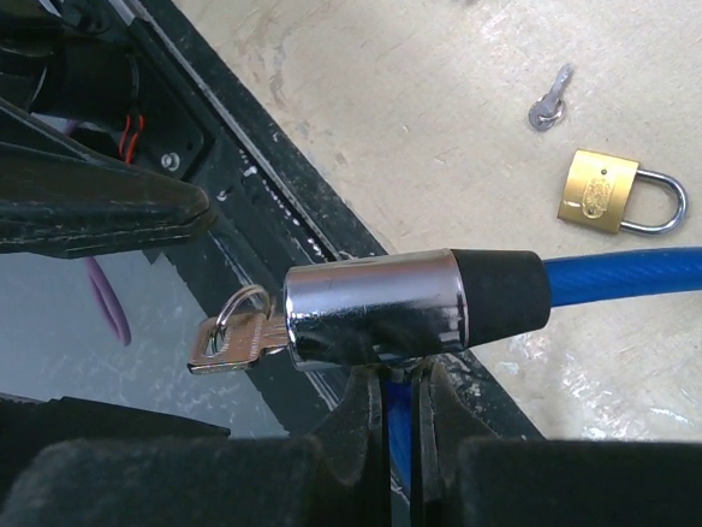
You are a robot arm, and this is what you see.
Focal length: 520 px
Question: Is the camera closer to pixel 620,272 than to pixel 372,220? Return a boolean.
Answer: True

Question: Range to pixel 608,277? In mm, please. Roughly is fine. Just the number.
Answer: 119

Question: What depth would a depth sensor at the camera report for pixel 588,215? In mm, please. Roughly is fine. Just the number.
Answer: 249

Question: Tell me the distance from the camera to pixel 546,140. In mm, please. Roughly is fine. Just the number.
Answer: 268

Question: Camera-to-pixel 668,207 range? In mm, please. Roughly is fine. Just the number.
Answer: 239

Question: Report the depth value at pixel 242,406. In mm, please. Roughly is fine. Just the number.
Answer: 400

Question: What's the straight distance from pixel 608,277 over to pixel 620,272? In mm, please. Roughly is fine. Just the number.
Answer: 4

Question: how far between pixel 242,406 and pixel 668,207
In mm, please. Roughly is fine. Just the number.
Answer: 315

